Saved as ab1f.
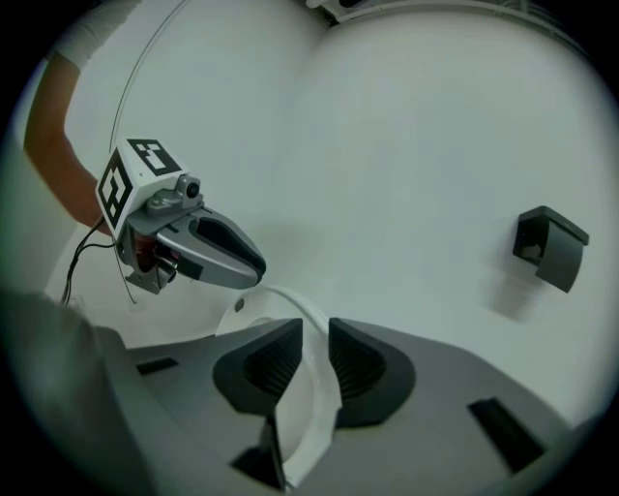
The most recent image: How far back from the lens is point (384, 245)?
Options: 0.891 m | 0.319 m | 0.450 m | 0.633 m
0.319 m

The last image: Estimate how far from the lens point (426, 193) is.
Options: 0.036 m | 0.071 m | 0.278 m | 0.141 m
0.278 m

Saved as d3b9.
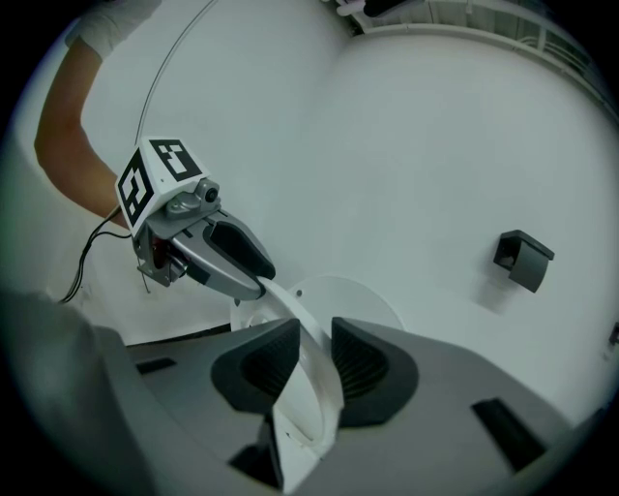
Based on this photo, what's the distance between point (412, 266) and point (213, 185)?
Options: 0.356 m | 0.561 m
0.561 m

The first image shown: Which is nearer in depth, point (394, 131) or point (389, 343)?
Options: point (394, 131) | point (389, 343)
point (389, 343)

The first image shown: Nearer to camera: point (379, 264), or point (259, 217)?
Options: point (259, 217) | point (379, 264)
point (379, 264)

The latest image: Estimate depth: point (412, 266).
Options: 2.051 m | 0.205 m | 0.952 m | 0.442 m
0.442 m

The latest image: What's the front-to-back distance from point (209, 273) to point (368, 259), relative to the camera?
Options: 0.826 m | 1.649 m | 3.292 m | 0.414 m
0.414 m

